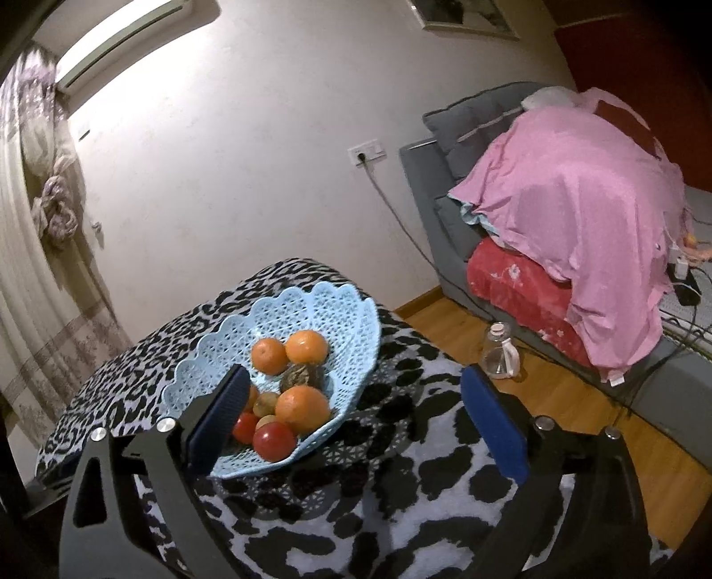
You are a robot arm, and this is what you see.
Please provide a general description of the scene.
The photograph shows an indoor living space with a light-coloured wall, a curtain on the left and an upholstered seat draped with fabric on the right. In the foreground, a light blue openwork container holding several round fruits rests on a patterned cloth. Two dark gripper fingers with blue pads are visible near the bottom of the view.
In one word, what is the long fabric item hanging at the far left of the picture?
Curtain
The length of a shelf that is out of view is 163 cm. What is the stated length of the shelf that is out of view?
The stated length of the shelf is 163 cm.
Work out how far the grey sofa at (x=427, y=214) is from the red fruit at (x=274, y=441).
roughly 1323mm
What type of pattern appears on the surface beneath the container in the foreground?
The surface is covered with a grey and black animal-print cloth.
